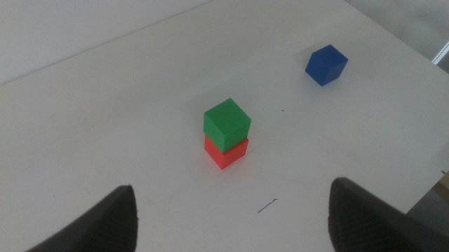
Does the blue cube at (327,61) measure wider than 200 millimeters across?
no
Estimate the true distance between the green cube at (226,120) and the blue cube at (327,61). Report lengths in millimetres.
277
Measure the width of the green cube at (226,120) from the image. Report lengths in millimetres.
65
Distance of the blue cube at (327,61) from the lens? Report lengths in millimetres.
613
